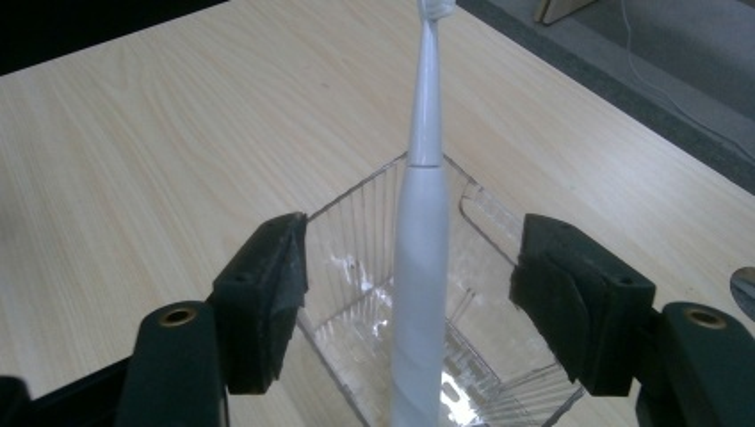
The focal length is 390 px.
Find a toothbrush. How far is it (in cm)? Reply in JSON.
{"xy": [421, 262], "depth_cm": 15.6}
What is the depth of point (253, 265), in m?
0.072
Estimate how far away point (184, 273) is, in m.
0.257
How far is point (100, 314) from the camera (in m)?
0.241
